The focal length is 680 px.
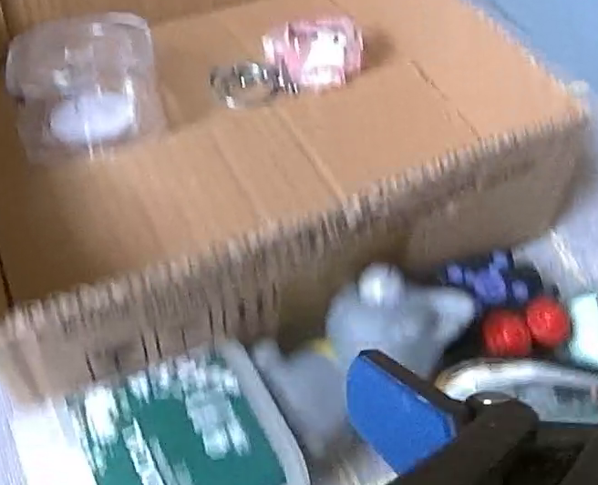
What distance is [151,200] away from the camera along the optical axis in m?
0.303

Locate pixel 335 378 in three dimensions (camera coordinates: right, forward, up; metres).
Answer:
(0.014, 0.231, -0.046)

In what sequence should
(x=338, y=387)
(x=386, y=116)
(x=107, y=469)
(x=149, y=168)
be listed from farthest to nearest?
(x=386, y=116) > (x=149, y=168) > (x=338, y=387) > (x=107, y=469)

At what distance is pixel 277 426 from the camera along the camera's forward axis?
21.4 cm

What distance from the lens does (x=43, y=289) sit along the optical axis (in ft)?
0.877

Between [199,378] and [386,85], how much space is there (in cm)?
20.9

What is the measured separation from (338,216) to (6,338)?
0.112 metres

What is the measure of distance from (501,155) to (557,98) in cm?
5.9

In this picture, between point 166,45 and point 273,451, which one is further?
point 166,45

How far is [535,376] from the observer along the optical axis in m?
0.240

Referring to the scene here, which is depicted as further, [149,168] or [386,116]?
[386,116]

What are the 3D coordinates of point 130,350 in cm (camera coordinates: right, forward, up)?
(-5.5, 21.9, -3.6)

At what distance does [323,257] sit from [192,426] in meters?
0.072

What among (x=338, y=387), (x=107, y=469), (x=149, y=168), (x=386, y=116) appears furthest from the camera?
(x=386, y=116)

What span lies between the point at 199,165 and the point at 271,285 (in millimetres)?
108

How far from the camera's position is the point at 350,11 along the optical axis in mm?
419

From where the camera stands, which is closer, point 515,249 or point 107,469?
point 107,469

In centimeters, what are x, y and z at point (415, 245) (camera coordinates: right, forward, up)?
(4.5, 26.0, -0.1)

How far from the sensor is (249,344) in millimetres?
253

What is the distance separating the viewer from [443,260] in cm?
28.1

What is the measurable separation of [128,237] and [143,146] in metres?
0.057

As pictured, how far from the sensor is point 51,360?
0.202 metres

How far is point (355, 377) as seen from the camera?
0.455ft
